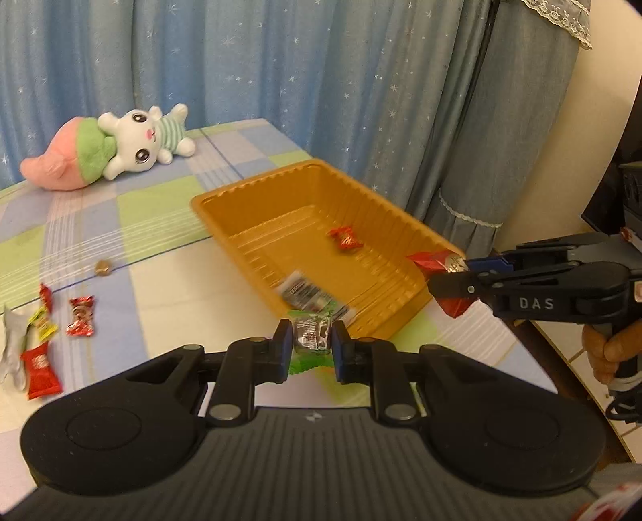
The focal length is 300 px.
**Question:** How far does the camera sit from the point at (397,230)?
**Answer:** about 36.9 centimeters

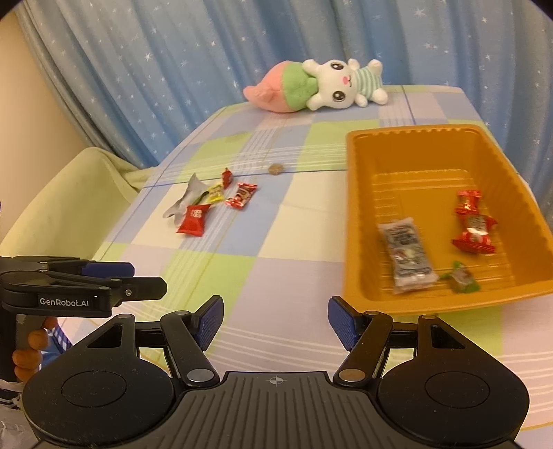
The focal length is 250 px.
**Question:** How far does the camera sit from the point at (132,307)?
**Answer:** about 34.8 centimeters

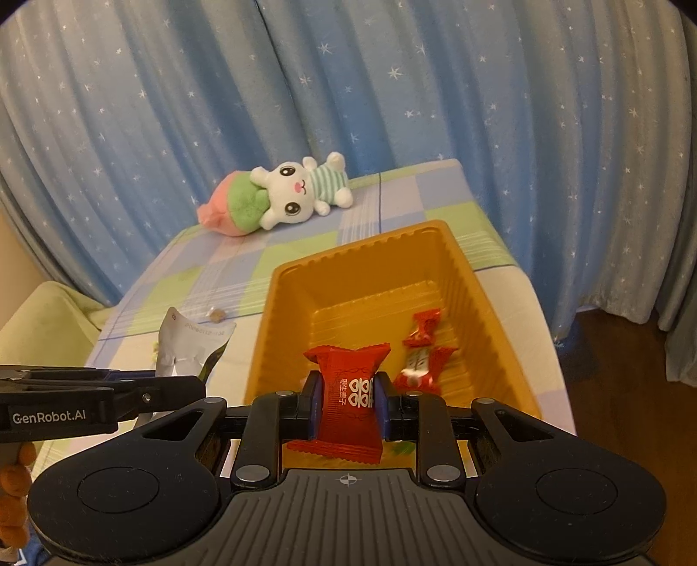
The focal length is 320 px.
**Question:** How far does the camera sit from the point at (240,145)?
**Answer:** about 80.7 centimeters

